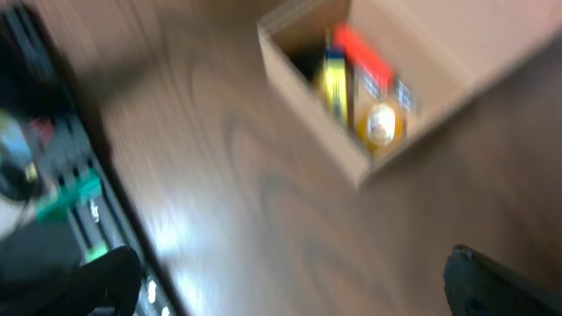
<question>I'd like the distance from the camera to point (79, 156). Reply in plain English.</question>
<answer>Somewhere near 0.401 m.</answer>
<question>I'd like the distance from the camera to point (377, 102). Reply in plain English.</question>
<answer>Somewhere near 0.417 m.</answer>
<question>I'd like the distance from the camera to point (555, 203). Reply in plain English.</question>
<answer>Somewhere near 0.370 m.</answer>
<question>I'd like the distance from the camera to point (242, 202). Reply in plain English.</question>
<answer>Somewhere near 0.396 m.</answer>
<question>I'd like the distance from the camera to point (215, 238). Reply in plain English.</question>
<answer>Somewhere near 0.386 m.</answer>
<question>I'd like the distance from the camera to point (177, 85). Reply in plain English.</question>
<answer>Somewhere near 0.448 m.</answer>
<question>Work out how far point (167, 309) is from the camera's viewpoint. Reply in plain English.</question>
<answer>It's 0.351 m away.</answer>
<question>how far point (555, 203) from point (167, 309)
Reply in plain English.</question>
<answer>I get 0.465 m.</answer>
